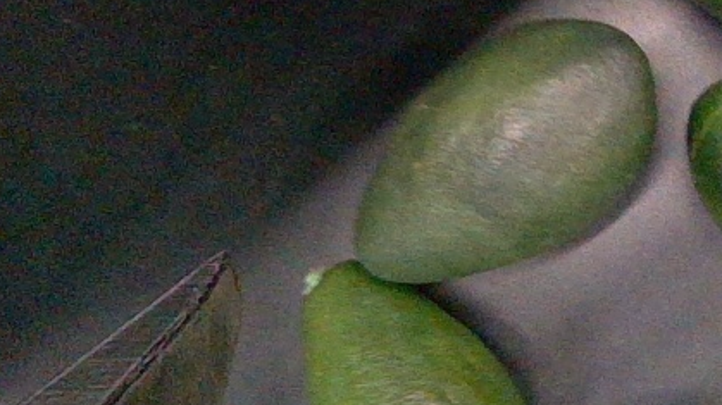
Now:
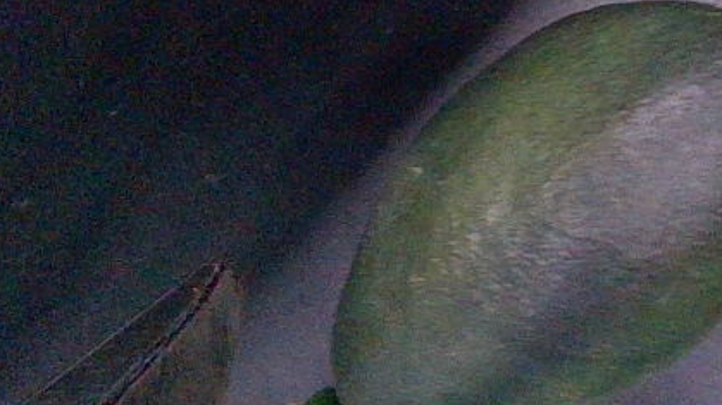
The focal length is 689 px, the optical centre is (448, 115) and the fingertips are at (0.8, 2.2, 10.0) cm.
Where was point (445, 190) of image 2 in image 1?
[438, 114]
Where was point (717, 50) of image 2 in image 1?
[602, 48]
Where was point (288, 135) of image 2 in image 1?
[335, 93]
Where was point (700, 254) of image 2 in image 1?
[578, 158]
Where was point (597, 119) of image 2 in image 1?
[528, 78]
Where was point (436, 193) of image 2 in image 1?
[433, 117]
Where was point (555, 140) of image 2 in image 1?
[504, 87]
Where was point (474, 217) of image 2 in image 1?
[454, 129]
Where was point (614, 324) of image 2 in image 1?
[527, 196]
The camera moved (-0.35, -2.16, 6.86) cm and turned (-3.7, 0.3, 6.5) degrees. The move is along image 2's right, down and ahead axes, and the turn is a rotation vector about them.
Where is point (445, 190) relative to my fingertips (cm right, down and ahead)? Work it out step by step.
In image 1: (438, 114)
Lens distortion: small
With the camera's turn undone = (438, 114) rotated by (3.7, -0.3, -6.5) degrees = (432, 71)
Shift in y = 71 - 190 = -119 px
Pixels from centre = 71 - 115 = -44 px
Depth = (focal length * move down - pixels from centre * move ahead) / shift = (689 * (-2.16) - (-44) * 6.86) / (-119) = (-1488.24 - (-301.84)) / (-119) = -1186.4 / (-119) = 10.0 cm
Right of the camera = (x - centre x) * depth / focal length = (445 - 448) * 10.0 / 689 = 0.0 cm
Down from the camera = (y - centre y) * depth / focal length = (190 - 115) * 10.0 / 689 = 1.1 cm
From the fingertips = (right, down, depth) - fingertips = (0.0, 1.1, 10.0) - (0.8, 2.2, 10.0) = (-0.8, -1.1, 0.0) cm
Between the fingers? maybe
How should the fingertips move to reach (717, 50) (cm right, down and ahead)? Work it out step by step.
In image 1: (602, 48)
Lens distortion: small
With the camera's turn undone = (602, 48) rotated by (3.7, -0.3, -6.5) degrees = (588, -14)
Shift in x = 588 - 717 = -129 px
Pixels from centre = 588 - 448 = 140 px
Depth = (focal length * move right - pixels from centre * move ahead) / shift = (689 * (-0.35) - 140 * 6.86) / (-129) = (-241.15 - 960.4) / (-129) = -1201.55 / (-129) = 9.3 cm
Right of the camera = (x - centre x) * depth / focal length = (717 - 448) * 9.3 / 689 = 3.6 cm
Down from the camera = (y - centre y) * depth / focal length = (50 - 115) * 9.3 / 689 = -0.9 cm
From the fingertips = (right, down, depth) - fingertips = (3.6, -0.9, 9.3) - (0.8, 2.2, 10.0) = (2.8, -3.1, -0.7) cm
Between the fingers? no
